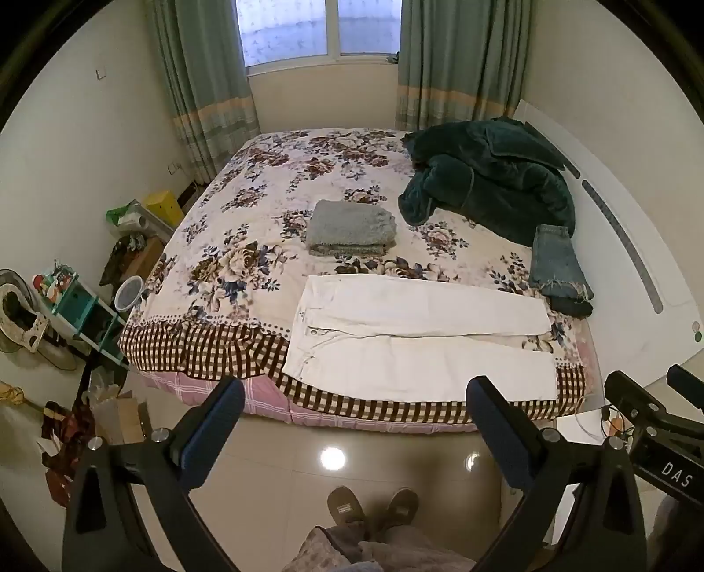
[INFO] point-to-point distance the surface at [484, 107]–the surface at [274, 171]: 1.5 m
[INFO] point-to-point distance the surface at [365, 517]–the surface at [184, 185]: 2.9 m
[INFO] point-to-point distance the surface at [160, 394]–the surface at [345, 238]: 1.2 m
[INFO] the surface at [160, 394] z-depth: 1.1 m
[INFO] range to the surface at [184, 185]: 2.1 m
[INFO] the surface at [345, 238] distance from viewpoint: 0.9 m
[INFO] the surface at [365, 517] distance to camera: 0.8 m
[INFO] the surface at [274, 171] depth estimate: 1.3 m
